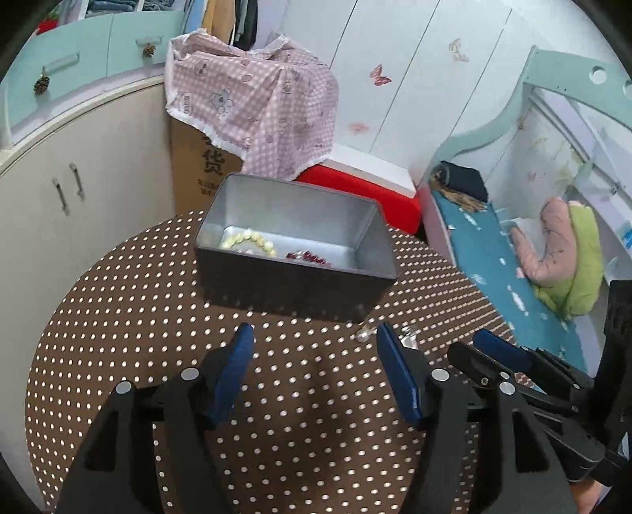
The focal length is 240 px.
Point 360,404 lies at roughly 16.5 cm from the camera.
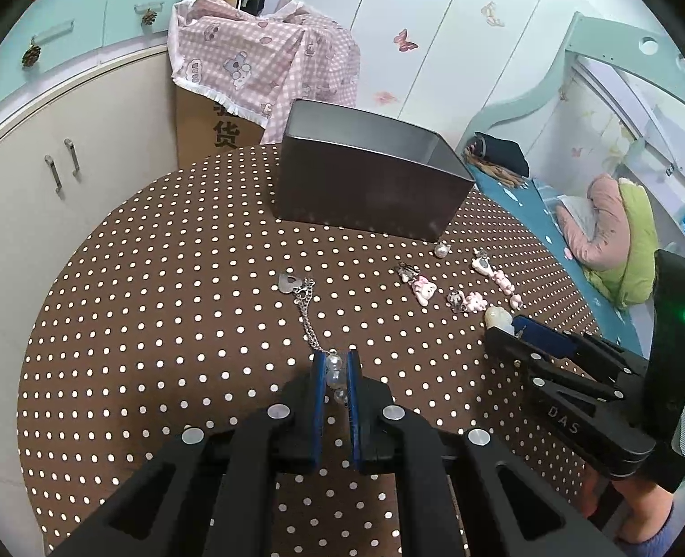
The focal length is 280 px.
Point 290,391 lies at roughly 8.3 cm from the camera.
